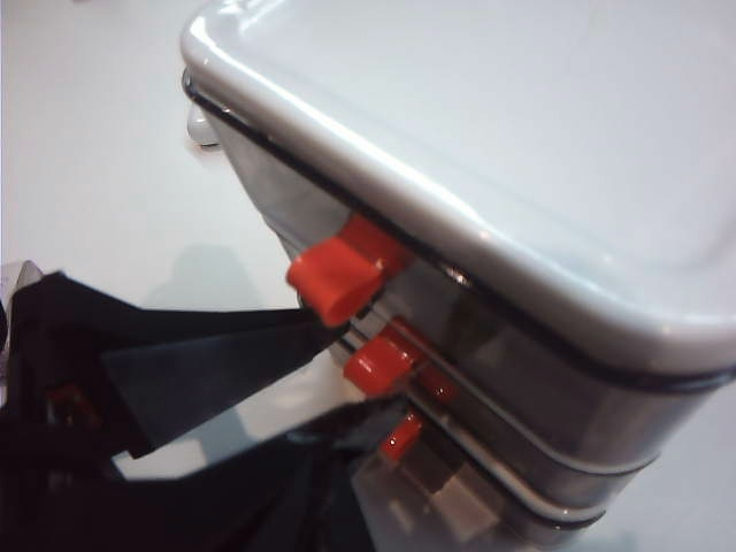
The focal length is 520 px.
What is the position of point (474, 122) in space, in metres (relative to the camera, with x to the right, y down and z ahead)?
(0.018, -0.027, 0.092)

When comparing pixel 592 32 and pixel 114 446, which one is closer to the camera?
pixel 592 32

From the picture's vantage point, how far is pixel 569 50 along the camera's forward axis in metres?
0.099

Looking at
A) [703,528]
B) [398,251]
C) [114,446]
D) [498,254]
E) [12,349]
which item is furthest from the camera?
[703,528]

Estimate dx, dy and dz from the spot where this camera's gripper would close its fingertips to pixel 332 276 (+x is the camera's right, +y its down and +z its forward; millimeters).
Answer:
(0, -37, 11)

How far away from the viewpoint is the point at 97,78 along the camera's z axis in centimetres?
42.4

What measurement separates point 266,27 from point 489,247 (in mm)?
75

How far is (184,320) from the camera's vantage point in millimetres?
142

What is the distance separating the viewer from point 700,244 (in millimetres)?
72

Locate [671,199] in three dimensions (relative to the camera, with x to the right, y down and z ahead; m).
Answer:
(0.043, -0.011, 0.077)

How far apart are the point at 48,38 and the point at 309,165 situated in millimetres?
510

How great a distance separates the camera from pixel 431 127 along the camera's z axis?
0.093 meters

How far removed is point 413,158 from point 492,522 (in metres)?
0.158

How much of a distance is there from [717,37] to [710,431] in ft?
0.538

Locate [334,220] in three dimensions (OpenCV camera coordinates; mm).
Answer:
(-9, -12, 111)

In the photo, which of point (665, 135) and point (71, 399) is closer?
point (665, 135)

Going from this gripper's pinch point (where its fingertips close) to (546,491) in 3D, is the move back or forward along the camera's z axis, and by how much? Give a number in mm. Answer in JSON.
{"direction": "forward", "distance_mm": 36}

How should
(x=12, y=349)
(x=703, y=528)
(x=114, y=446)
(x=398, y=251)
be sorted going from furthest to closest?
(x=703, y=528) → (x=114, y=446) → (x=12, y=349) → (x=398, y=251)

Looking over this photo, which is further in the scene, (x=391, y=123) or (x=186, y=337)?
(x=186, y=337)

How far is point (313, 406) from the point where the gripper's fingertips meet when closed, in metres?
0.140

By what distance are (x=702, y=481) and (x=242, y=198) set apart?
0.872ft

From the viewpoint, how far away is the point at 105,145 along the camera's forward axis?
0.369m

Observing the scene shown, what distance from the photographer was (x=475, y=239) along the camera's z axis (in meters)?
0.078

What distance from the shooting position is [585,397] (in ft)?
0.262

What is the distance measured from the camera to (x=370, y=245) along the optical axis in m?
0.103

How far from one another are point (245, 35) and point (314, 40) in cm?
1.6

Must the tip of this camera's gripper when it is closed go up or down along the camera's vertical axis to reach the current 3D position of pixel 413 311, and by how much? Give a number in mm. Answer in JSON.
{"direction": "up", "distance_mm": 29}
